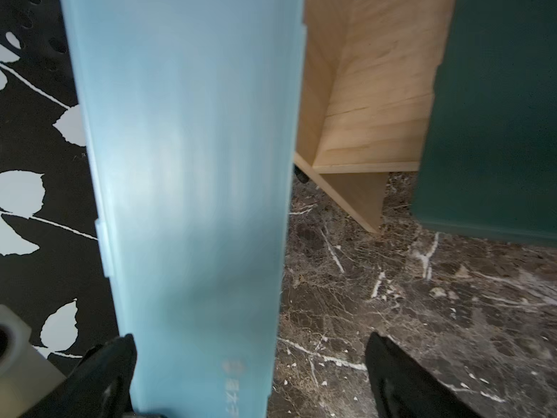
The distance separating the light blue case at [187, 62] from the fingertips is 0.10 m.
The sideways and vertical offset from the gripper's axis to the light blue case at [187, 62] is 0.02 m left and 0.09 m up.
